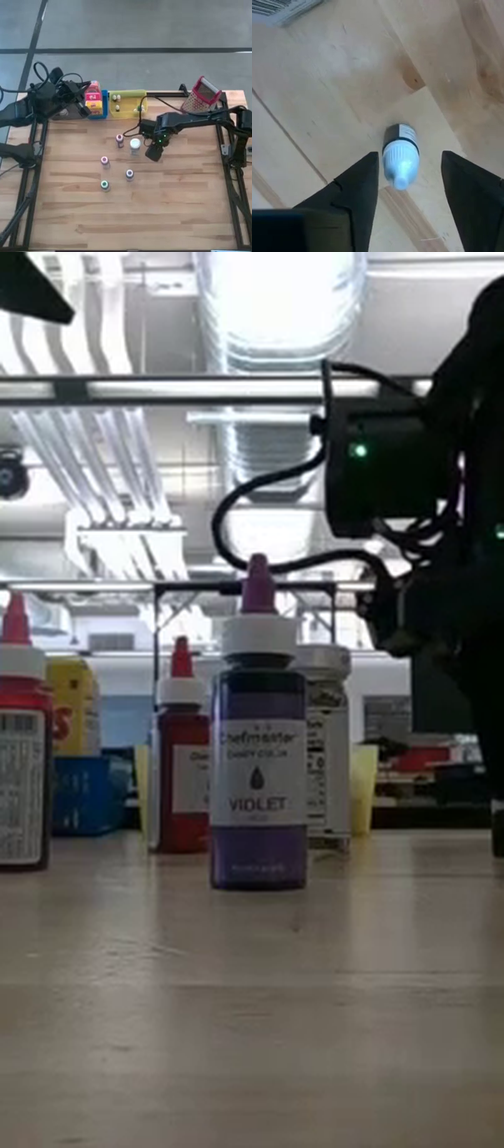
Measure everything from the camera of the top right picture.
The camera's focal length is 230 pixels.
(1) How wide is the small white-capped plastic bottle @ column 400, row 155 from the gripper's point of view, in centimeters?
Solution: 1.7 cm
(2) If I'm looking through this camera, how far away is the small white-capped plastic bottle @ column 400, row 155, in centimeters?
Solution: 9.9 cm
